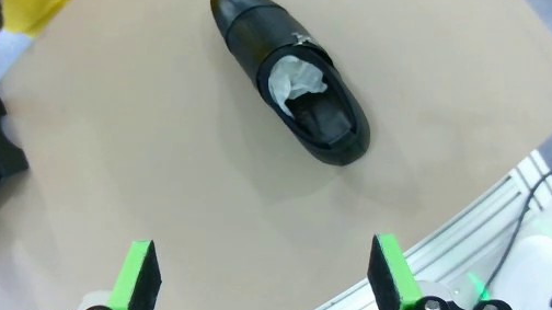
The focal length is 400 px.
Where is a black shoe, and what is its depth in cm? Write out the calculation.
Pixel: (262, 34)
Edges: (260, 92), (322, 49)
Apparent size = sqrt((322 - 260)^2 + (92 - 49)^2) = 75 px
Actual size ≈ 7.8 cm
Depth = focal length * actual size / apparent size = 400 * 7.8 / 75 = 41.6 cm
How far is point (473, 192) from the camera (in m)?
0.409
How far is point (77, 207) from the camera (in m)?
0.548
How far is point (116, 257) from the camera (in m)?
0.521
